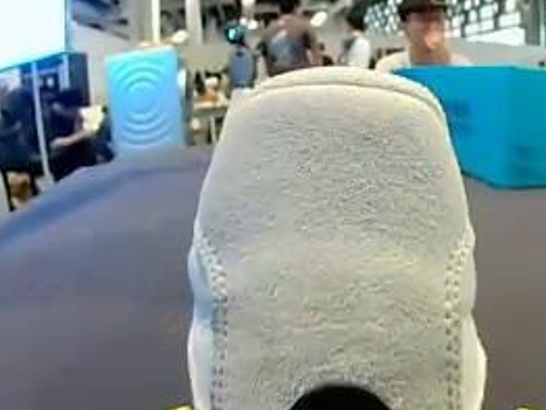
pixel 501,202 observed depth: 38.9 centimetres
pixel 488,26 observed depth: 632.2 centimetres
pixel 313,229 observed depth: 6.4 centimetres
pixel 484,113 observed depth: 45.1 centimetres
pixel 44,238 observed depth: 44.0 centimetres
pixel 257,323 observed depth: 6.7 centimetres
